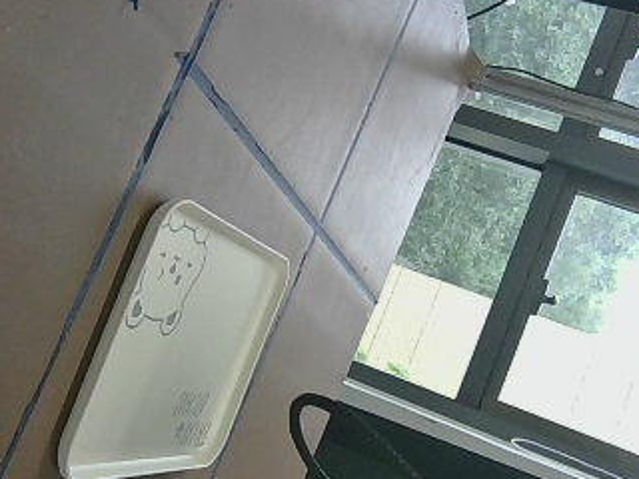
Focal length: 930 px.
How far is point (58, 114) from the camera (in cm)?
52.0
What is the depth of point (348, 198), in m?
1.08
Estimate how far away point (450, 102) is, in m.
1.40
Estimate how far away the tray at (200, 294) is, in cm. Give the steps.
Actual size ≈ 22.4 cm
Edge pixels: (129, 475), (229, 225)
Apparent size = √((229 − 129)² + (475 − 225)²) = 269 px
Distance from the camera = focal length × actual size ÷ apparent size = 930 × 22.4 ÷ 269 = 77.4 cm
